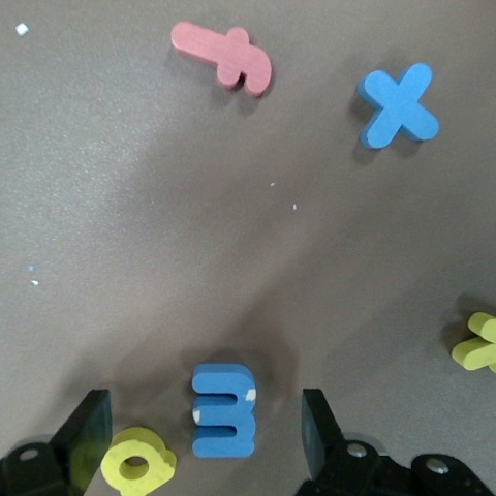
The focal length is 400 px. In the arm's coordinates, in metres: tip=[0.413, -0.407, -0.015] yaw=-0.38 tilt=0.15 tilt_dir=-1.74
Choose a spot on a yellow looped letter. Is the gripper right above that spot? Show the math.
Yellow looped letter: pixel (137, 462)
Where the gripper would land: (206, 403)
Offset right in the image ≈ -0.028 m
Offset up in the image ≈ -0.021 m
Image right, in the arm's axes = (cos(yaw), sin(yaw)) = (cos(-0.38), sin(-0.38)) = (0.929, -0.371)
Image up, in the arm's axes = (-sin(yaw), cos(yaw)) = (0.371, 0.929)
Move = offset right × image right + offset up × image up = -0.028 × (0.929, -0.371) + (-0.021) × (0.371, 0.929) = (-0.034, -0.009) m
Goal = tip + move = (0.413, -0.407) + (-0.034, -0.009) = (0.379, -0.416) m
Distance to move = √((-0.034)² + (-0.009)²) = 0.035 m
Lined up (within 0.02 m)? 0.035 ≥ 0.02, so no
